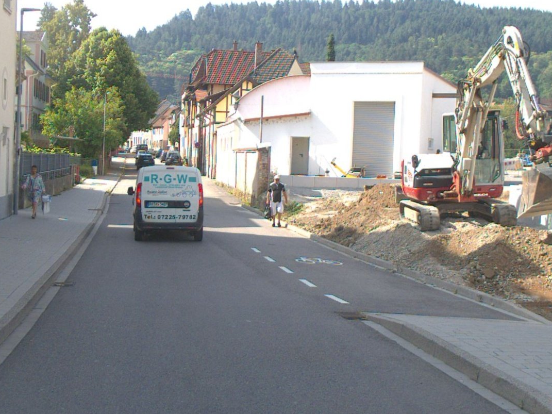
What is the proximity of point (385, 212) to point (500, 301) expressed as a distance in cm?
1255

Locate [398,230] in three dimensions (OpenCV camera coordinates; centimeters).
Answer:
(283, 52, 1958)

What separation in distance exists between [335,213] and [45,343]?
23336mm

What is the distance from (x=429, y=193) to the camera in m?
19.5

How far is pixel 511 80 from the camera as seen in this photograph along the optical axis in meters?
16.4

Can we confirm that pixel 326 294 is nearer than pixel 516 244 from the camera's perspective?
Yes

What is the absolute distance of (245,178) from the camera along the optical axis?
41686 mm

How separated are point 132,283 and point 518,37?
8.77 m

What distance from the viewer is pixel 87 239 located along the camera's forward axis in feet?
68.6

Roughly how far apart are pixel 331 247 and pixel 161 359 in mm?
14569

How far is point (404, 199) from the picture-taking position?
21.0m

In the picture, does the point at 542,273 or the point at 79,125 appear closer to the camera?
the point at 542,273

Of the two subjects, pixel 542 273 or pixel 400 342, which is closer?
pixel 400 342

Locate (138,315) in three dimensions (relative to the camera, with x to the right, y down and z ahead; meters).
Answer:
(-1.57, 1.19, 9.49)

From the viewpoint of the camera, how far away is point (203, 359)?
7314mm

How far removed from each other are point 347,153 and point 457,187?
26858 mm

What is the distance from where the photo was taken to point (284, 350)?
7845 mm

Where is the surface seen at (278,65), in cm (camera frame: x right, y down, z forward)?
(21, -1165, 7208)

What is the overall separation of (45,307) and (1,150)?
47.5 ft

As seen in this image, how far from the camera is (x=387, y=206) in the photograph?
25.2m

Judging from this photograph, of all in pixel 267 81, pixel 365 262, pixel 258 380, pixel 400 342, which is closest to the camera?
pixel 258 380

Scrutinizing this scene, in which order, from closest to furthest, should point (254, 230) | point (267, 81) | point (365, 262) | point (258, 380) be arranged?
point (258, 380), point (365, 262), point (254, 230), point (267, 81)

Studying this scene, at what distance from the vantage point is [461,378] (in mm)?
6877
